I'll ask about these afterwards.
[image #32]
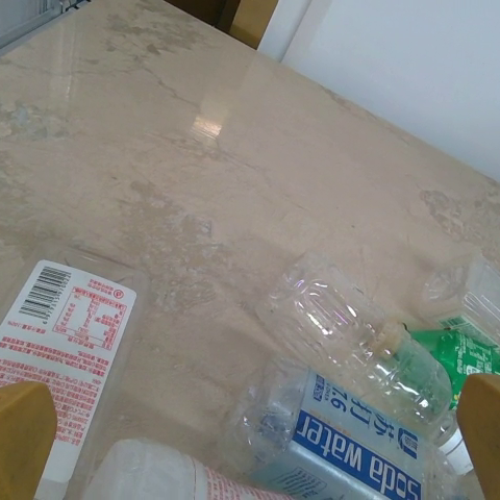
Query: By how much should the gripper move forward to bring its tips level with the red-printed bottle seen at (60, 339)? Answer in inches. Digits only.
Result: 3.0
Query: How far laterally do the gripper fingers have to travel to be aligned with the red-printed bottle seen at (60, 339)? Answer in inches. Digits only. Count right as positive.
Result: -3.4
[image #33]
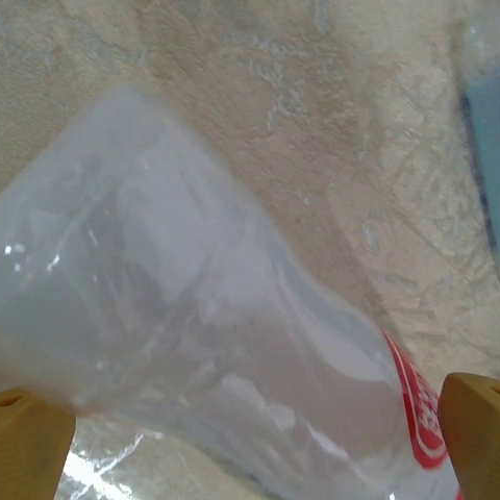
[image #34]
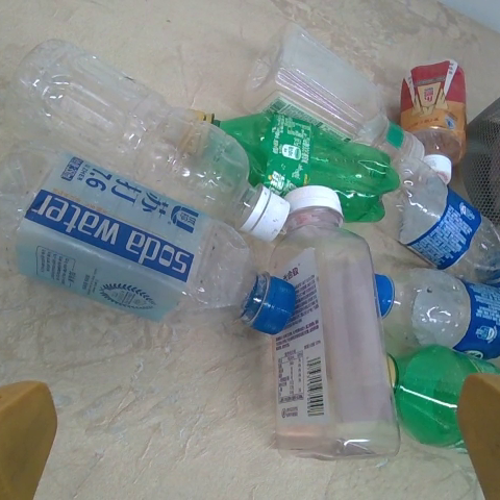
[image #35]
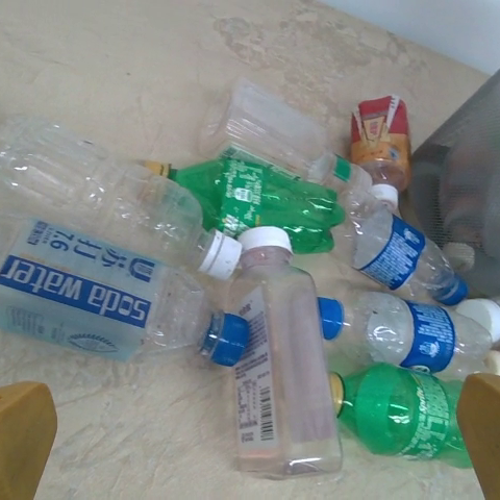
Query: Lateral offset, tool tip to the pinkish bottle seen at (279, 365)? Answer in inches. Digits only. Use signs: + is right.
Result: +0.6
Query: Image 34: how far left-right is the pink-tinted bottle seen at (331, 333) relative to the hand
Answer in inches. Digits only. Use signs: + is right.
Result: +1.6
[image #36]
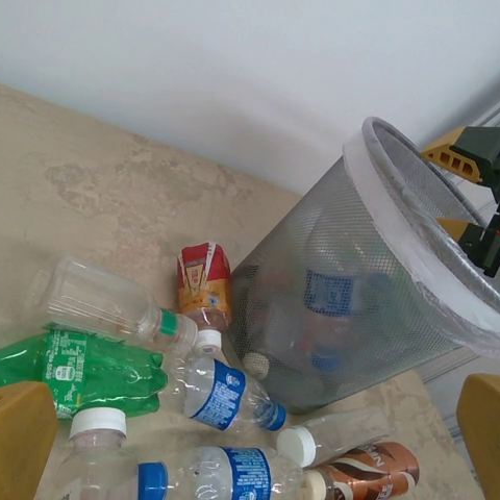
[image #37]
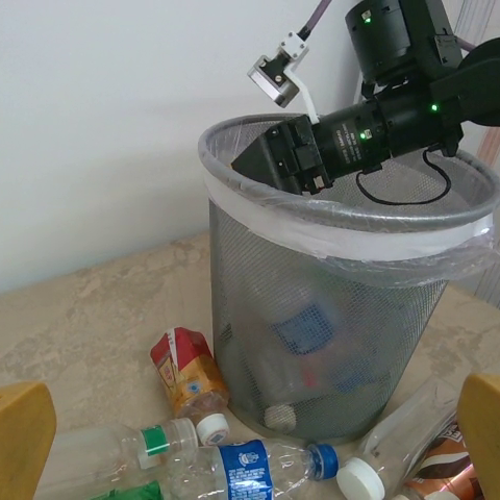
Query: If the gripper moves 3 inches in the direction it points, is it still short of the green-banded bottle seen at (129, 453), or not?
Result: yes
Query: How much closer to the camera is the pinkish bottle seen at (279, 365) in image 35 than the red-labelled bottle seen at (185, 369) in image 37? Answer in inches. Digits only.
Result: 7.5
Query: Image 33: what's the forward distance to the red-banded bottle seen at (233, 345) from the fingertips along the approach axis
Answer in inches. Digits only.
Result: 1.0
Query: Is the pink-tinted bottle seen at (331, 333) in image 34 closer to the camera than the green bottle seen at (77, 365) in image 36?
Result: yes
